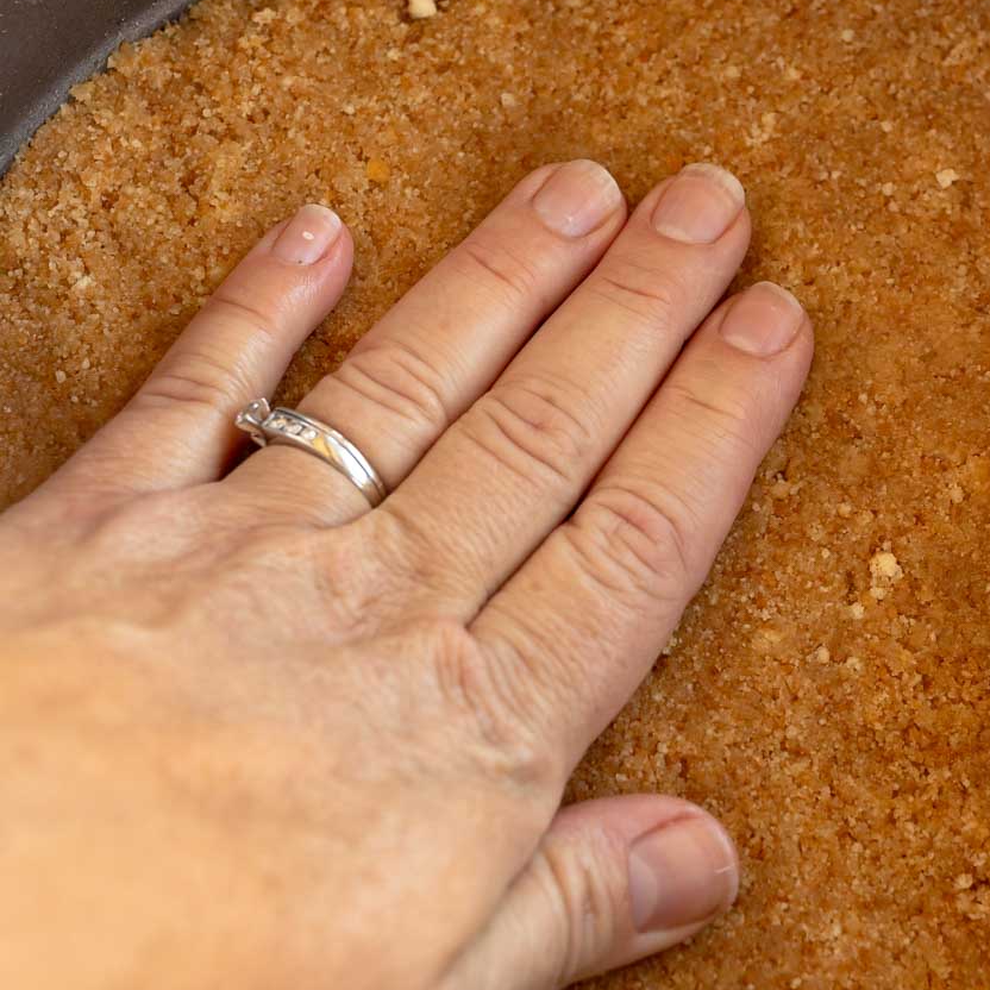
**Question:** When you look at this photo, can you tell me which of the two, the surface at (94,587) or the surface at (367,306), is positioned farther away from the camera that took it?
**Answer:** The surface at (367,306).

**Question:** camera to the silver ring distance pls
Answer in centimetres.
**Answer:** 28.5 centimetres.

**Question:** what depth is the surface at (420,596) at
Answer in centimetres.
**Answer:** 27.4 centimetres.

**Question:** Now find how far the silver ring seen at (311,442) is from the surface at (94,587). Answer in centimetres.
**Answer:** 3.5 centimetres.

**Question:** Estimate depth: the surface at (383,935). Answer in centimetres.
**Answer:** 24.6 centimetres.

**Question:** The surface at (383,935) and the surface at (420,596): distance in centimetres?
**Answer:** 4.4 centimetres.

